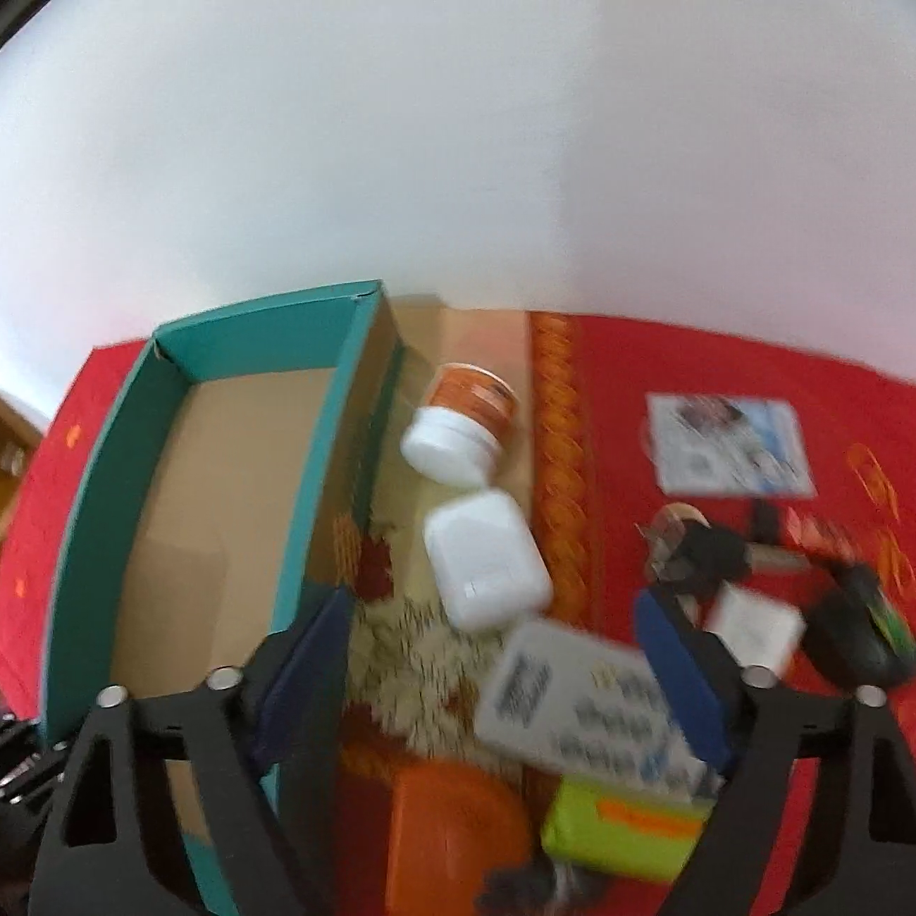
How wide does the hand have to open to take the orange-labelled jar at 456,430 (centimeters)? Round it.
~4 cm

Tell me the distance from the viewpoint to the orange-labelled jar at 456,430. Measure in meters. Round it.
~0.18 m

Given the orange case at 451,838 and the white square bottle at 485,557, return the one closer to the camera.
the orange case

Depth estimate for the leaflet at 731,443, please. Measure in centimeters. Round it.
~20 cm

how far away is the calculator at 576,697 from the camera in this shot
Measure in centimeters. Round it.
~14 cm

